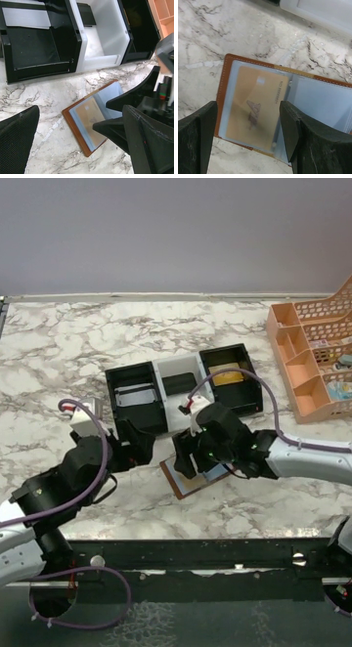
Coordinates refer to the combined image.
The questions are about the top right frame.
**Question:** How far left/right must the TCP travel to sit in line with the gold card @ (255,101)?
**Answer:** Right by 0.6cm

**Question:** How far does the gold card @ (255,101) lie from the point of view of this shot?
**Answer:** 18.0cm

